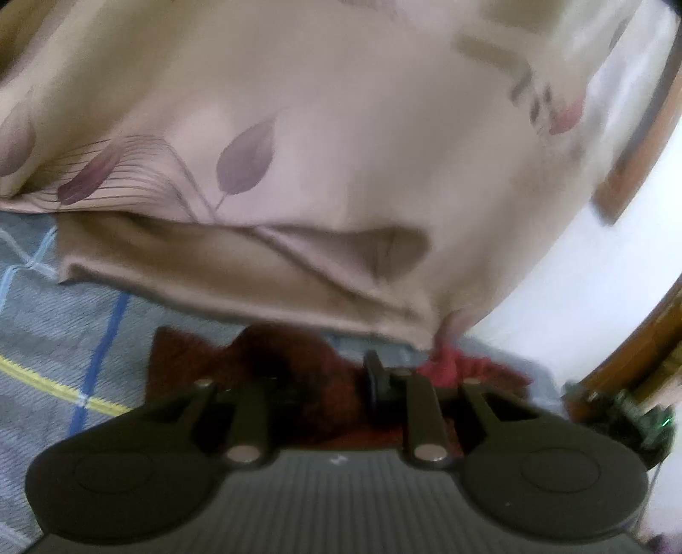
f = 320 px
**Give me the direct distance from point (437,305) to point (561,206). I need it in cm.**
About 22.0 cm.

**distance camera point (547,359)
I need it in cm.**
About 58.6 cm.

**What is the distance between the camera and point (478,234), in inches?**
About 14.6 in.

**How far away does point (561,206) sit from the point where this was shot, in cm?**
About 32.1 cm.

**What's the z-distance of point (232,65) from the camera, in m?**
About 0.237 m.

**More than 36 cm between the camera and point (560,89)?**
No.

